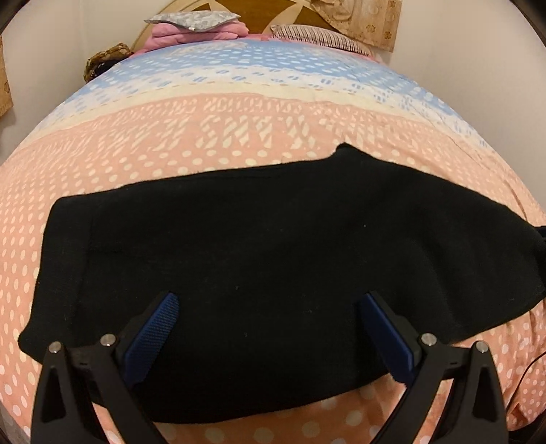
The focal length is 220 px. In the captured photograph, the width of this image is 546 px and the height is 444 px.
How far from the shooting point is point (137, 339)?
0.062m

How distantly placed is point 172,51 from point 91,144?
78.1 centimetres

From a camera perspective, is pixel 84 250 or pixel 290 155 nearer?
pixel 84 250

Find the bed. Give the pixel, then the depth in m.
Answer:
(238, 134), 0.226 m

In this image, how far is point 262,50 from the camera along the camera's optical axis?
0.618 metres

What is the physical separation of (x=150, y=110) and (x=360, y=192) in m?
0.300

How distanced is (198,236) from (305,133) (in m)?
0.181

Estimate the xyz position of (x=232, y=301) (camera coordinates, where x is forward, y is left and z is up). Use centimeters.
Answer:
(10.1, 2.0, -3.8)

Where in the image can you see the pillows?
[199, 27]

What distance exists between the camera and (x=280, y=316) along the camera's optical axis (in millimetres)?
98

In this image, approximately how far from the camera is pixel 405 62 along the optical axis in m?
1.295

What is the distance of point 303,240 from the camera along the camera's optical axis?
0.121 metres

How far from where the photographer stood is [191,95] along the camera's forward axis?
29.0cm

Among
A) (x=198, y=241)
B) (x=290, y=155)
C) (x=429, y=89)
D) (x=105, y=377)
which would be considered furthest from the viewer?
(x=429, y=89)

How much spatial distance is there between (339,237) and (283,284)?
4.3cm

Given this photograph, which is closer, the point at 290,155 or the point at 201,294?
the point at 201,294

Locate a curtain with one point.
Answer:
[361,11]

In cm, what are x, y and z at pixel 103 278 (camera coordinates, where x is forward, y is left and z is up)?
(9.8, 9.8, -3.2)

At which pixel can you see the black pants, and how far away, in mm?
[274,257], 115 mm

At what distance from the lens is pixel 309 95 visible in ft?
1.064

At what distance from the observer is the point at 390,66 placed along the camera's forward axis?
138.5 cm
